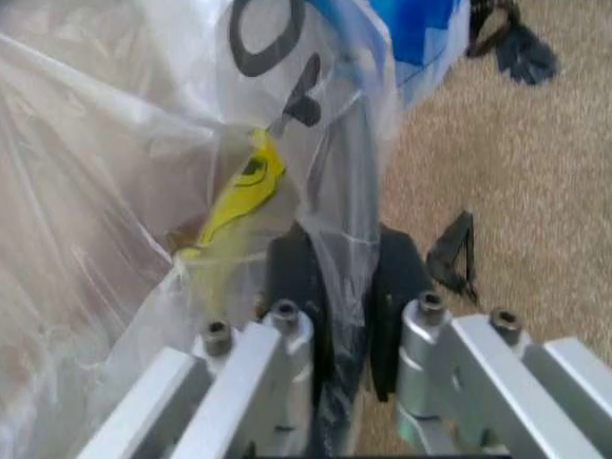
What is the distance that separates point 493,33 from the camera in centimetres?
38.2

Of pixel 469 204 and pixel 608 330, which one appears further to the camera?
pixel 469 204

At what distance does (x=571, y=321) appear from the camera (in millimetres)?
286

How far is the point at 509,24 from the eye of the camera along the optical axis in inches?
14.91

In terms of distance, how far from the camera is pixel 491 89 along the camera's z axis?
369 millimetres

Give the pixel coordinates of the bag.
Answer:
(309,173)

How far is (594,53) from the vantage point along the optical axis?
1.139 ft

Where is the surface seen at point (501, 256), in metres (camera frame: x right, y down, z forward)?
(0.179, 0.019, 0.319)

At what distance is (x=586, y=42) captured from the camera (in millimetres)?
352

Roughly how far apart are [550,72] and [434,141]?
12.4 cm

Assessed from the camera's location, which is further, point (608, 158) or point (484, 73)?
point (484, 73)

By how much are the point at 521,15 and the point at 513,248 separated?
202 millimetres

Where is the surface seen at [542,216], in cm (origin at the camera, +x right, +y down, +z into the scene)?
(21.7, -0.9, 32.0)

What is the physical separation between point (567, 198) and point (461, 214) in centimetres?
8.9

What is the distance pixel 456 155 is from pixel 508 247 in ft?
0.284

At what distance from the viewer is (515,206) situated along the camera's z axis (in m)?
0.330

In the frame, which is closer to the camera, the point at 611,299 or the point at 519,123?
the point at 611,299

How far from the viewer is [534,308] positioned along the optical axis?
0.972 ft
